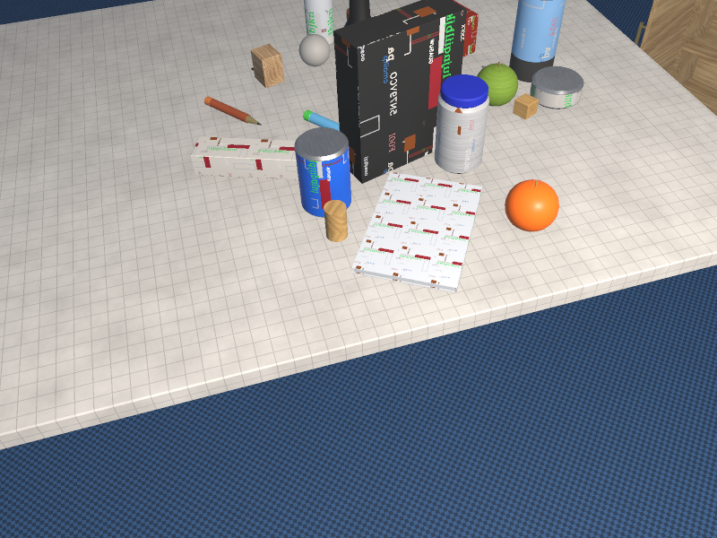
**How far into the scene is the jar at column 461, row 123, counting from the camera? Report lengths in cm.**
98.0

**Give me the range from the camera to the ball at column 315, row 50. Report lengths in cm.**
123.4

**If you measured from the camera, would the cube at column 525, row 106 or the spot at pixel column 443, row 47 be closer?**
spot at pixel column 443, row 47

**Please give distance of the ball at column 315, row 50 from the cube at column 525, row 106. Report lengths in cm.**
38.7

**What depth does the camera see the block at column 267, row 65 at? Report lengths in cm.**
120.4

